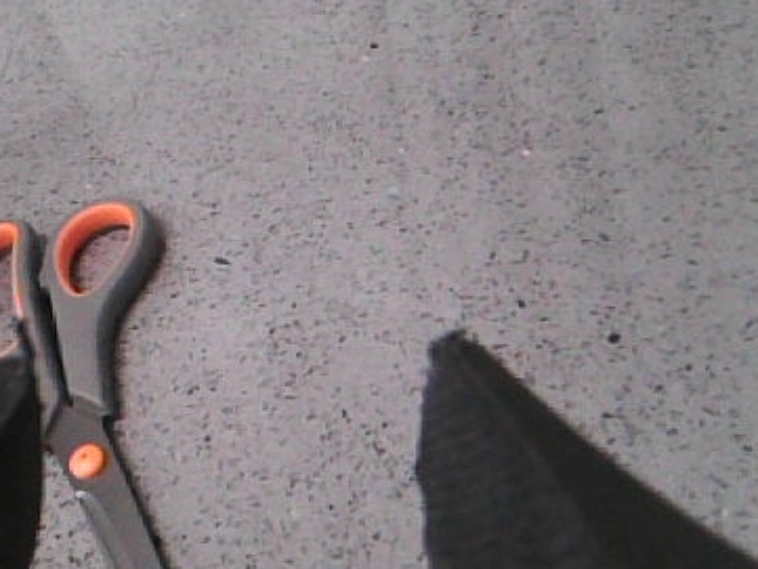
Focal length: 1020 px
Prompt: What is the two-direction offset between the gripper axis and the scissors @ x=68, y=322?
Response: left: 5.2cm, then down: 9.8cm

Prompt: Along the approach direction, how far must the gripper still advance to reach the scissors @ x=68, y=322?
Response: about 19.0cm

